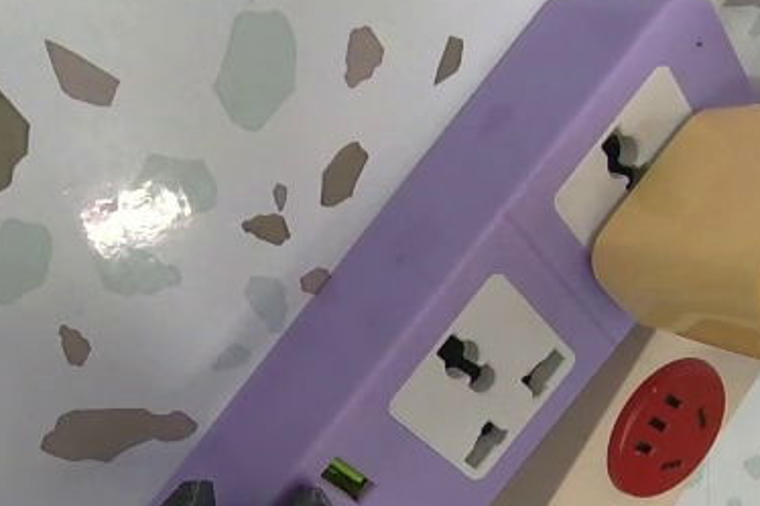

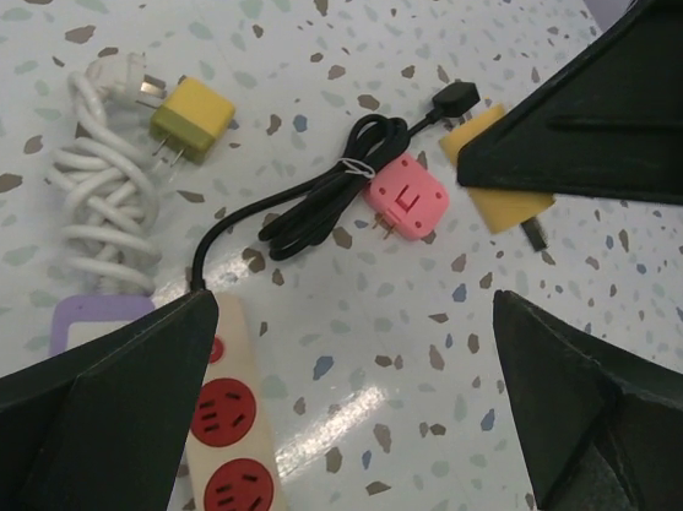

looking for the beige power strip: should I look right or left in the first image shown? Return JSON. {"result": "right"}
